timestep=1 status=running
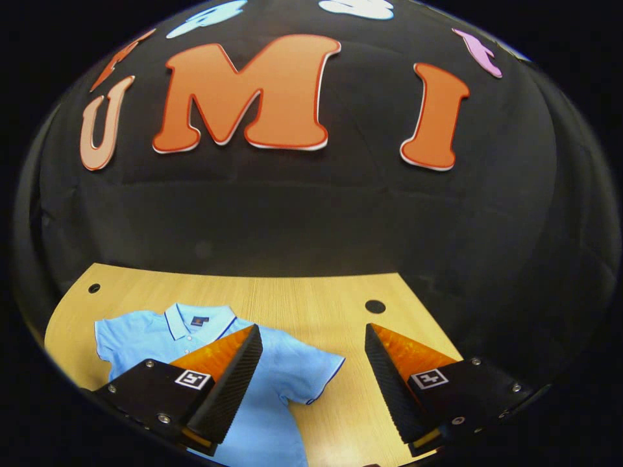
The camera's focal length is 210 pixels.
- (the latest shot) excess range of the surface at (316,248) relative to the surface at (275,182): 120 mm
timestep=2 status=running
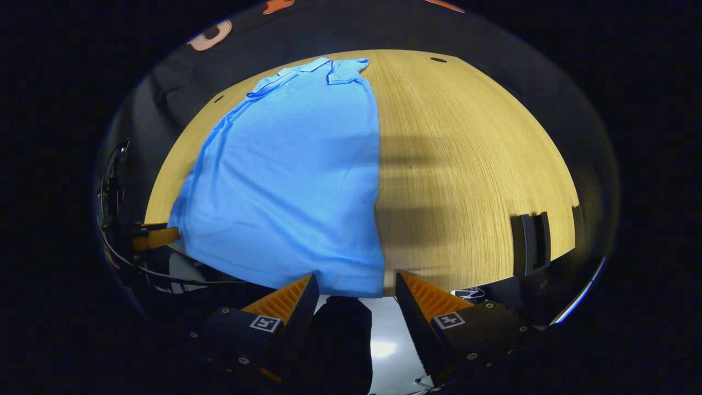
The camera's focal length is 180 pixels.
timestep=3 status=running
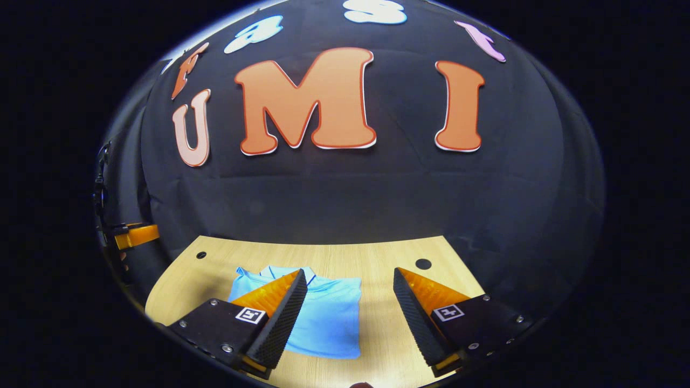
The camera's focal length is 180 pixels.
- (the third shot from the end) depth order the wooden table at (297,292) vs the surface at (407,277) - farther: the surface at (407,277)
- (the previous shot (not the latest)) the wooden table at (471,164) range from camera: 163 mm
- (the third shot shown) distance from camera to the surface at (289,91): 303 mm
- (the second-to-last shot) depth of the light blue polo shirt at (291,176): 188 mm
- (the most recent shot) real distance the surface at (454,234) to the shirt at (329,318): 535 mm
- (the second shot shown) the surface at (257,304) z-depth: 84 mm
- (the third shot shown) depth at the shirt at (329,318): 293 mm
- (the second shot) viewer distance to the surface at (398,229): 150 mm
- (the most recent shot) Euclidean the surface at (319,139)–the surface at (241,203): 340 mm
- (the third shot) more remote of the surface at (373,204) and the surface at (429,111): the surface at (373,204)
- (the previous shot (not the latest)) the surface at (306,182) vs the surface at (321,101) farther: the surface at (321,101)
